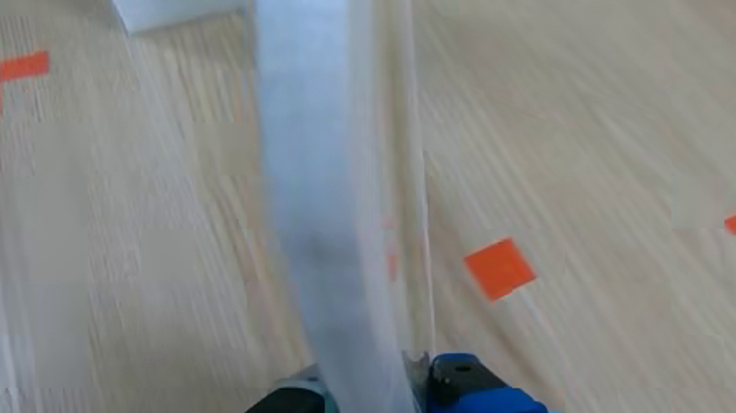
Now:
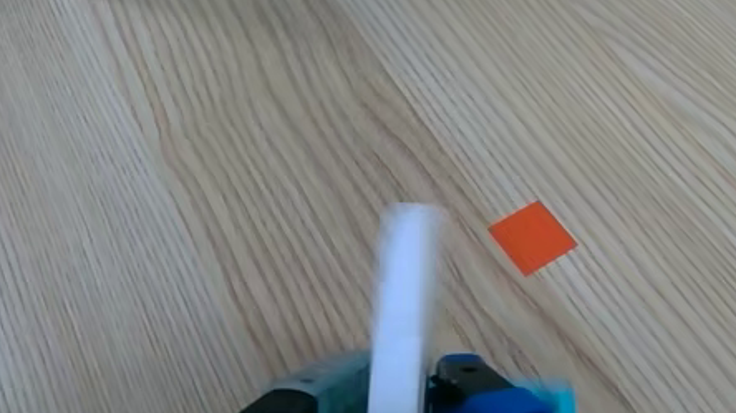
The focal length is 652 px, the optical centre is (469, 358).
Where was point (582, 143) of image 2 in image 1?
[555, 192]
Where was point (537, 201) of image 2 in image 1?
[509, 237]
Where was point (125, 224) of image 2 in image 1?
[169, 238]
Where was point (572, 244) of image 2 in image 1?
[533, 276]
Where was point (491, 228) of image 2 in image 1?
[466, 257]
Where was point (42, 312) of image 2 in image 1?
[98, 305]
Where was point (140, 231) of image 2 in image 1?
[181, 244]
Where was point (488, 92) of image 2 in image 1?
[480, 143]
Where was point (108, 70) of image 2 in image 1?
[168, 108]
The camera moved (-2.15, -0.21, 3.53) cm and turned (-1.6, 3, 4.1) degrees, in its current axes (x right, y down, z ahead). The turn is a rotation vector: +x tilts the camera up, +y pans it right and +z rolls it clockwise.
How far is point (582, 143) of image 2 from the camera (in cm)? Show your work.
In image 1: (555, 192)
Lens distortion: small
With the camera's turn undone = (555, 192) rotated by (1.6, -3, -4.1) degrees = (508, 169)
Parallax in x = 508 − 582 = -74 px
Pixels from centre = 508 − 469 = 39 px
Depth = (focal length × move right − pixels from centre × move ahead) ÷ parallax = (652 × (-2.15) − 39 × 3.53) ÷ (-74) = (-1401.8 − 137.67) ÷ (-74) = -1539.47 ÷ (-74) = 20.8 cm
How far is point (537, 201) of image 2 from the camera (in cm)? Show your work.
In image 1: (509, 237)
Lens distortion: small
With the camera's turn undone = (509, 237) rotated by (1.6, -3, -4.1) degrees = (466, 217)
Parallax in x = 466 − 537 = -71 px
Pixels from centre = 466 − 469 = -3 px
Depth = (focal length × move right − pixels from centre × move ahead) ÷ parallax = (652 × (-2.15) − (-3) × 3.53) ÷ (-71) = (-1401.8 − (-10.59)) ÷ (-71) = -1391.21 ÷ (-71) = 19.6 cm
